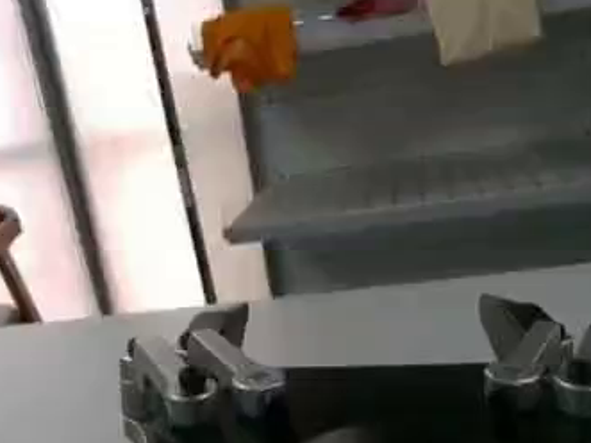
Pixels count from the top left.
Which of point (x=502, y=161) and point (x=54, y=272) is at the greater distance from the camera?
point (x=54, y=272)

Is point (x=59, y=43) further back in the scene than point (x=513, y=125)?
yes

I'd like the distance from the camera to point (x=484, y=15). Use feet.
3.4

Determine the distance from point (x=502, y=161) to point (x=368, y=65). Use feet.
1.4

